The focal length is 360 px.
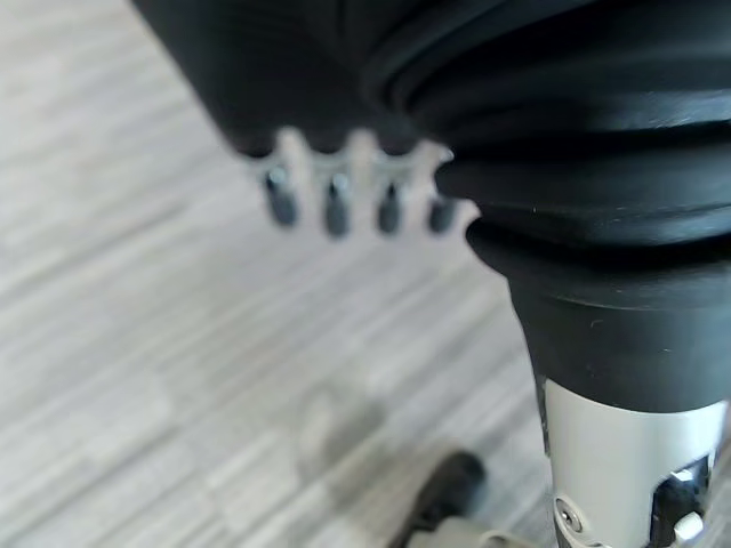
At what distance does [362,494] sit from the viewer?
0.491m

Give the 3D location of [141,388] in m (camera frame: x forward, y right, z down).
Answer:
(0.515, -0.334, 0.135)

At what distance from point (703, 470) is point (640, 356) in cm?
6.4

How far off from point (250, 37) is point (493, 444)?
57.1 centimetres

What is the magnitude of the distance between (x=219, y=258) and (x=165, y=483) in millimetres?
340

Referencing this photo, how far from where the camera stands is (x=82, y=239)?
24.25 inches

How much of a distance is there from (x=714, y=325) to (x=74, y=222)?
0.826 m

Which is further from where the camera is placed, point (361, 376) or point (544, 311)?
point (361, 376)

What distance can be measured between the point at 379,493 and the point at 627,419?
0.468 meters

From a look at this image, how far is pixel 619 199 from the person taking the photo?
62mm

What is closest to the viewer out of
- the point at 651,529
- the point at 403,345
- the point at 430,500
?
the point at 651,529

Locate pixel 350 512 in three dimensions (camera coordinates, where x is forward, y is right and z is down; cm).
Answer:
(48.3, -3.1, 29.3)

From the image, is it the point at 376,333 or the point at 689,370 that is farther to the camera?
the point at 376,333

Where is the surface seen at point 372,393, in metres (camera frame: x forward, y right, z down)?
(0.542, -0.001, 0.150)

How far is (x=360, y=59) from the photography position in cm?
7.7

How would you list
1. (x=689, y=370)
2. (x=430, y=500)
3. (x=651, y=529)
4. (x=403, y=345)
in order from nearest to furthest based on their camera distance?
(x=689, y=370)
(x=651, y=529)
(x=430, y=500)
(x=403, y=345)

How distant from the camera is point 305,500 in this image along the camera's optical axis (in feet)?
1.581

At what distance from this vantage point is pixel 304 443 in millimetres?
507

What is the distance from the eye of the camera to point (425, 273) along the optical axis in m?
0.628

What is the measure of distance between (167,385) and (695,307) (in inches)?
23.24

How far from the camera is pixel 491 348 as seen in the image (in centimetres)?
58.7

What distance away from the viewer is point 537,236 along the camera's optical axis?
3.31 inches

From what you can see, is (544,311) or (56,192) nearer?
(544,311)
